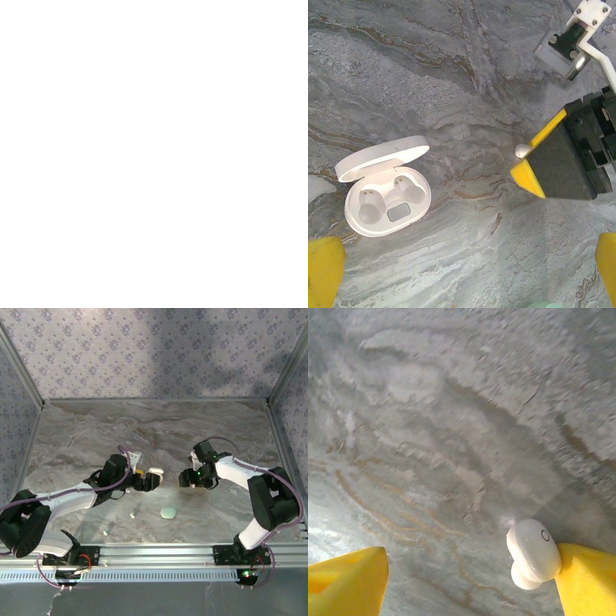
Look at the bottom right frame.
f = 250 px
Is the white earbud at 534,554 located on the left relative to the gripper in this image?
(A) Yes
(B) No
Answer:
B
Please report the up or down distance, in the wrist camera image, between the gripper's pointing line and the white earbud at 534,554. [centimetres] Round it.
Answer:
1 centimeter up
